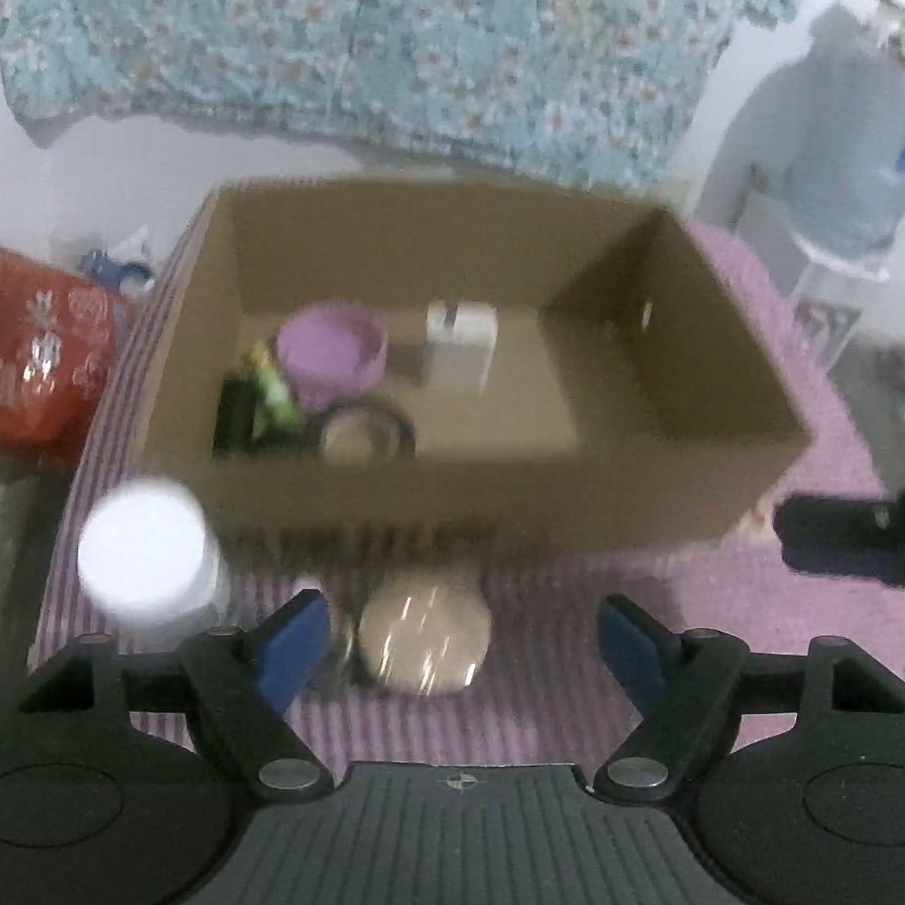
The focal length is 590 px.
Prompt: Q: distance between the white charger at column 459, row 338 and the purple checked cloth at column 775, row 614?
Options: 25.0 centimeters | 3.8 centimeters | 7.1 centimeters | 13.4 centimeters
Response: 25.0 centimeters

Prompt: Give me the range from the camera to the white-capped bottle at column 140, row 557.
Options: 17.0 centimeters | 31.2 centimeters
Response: 17.0 centimeters

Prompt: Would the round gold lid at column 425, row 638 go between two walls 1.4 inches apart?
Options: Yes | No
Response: No

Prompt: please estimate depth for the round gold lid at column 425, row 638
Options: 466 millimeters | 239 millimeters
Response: 239 millimeters

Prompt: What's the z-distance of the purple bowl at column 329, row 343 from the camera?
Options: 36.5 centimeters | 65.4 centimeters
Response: 36.5 centimeters

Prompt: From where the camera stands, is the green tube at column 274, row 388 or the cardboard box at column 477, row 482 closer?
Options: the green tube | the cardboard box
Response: the cardboard box

